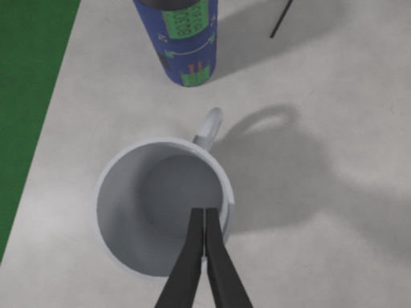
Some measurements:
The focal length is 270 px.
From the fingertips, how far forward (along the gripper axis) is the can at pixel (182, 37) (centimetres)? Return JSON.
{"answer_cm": 7}
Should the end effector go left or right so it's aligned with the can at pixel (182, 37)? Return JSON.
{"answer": "left"}
